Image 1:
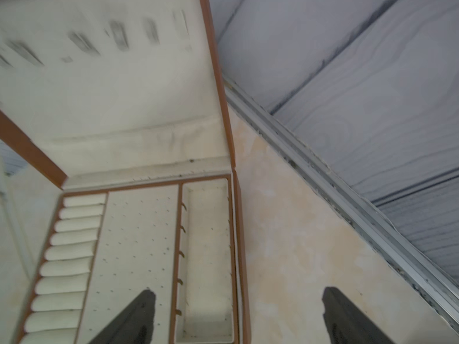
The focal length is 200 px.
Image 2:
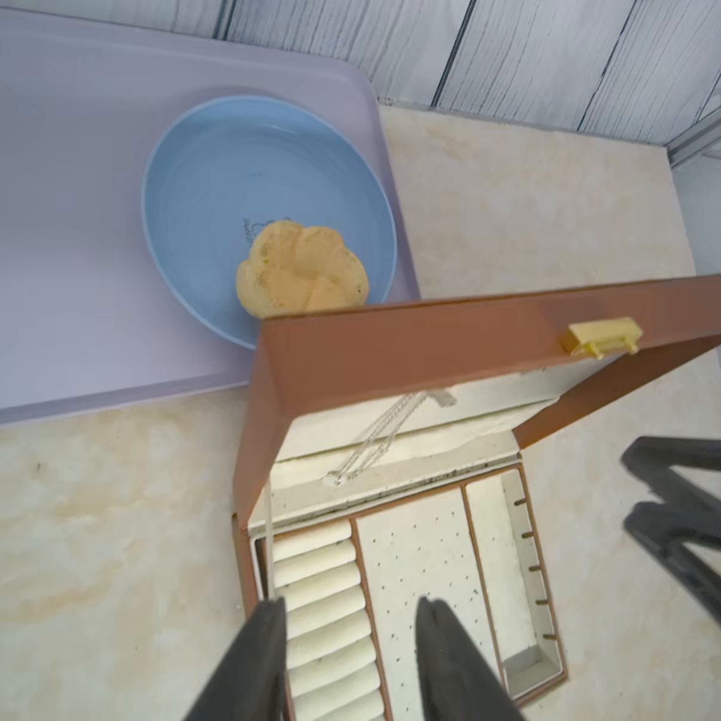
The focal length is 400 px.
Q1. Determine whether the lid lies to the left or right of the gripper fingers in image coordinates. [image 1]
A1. left

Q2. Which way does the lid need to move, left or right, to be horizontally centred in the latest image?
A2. left

